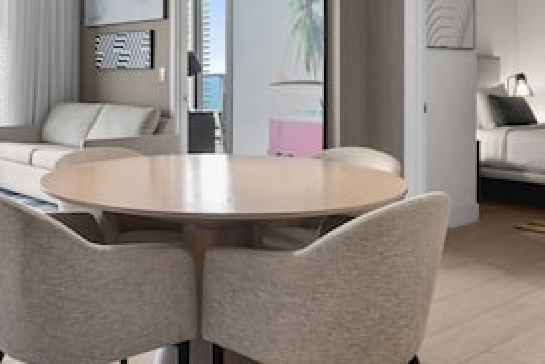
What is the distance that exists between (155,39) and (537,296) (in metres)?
3.59

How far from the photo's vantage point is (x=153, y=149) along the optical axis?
4.06 m

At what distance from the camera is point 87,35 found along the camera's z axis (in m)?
6.58

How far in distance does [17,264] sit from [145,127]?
4.02 meters

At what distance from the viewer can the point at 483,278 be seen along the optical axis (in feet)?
13.0

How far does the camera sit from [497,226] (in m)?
5.25

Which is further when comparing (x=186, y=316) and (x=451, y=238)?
(x=451, y=238)

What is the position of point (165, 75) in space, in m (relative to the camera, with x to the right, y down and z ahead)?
(-0.91, -0.90, 5.77)

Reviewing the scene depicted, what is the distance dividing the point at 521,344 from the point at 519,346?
3 centimetres

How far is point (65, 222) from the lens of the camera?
2.27 m

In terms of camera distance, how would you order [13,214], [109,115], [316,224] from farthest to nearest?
1. [109,115]
2. [316,224]
3. [13,214]

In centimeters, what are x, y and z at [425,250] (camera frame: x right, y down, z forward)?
(36, 16, 176)

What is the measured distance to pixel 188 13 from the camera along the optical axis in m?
5.69

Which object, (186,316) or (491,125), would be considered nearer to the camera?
(186,316)

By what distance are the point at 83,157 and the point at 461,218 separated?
319 centimetres

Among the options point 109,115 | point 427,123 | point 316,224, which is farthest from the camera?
point 109,115

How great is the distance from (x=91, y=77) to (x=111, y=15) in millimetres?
679

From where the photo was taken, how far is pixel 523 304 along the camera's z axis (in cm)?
358

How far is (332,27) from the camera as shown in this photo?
4.34m

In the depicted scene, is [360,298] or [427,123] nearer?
[360,298]

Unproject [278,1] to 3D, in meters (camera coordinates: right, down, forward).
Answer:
(0.04, -1.22, 4.60)

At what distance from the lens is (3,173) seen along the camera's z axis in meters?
5.88

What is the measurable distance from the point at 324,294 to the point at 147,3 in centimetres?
467
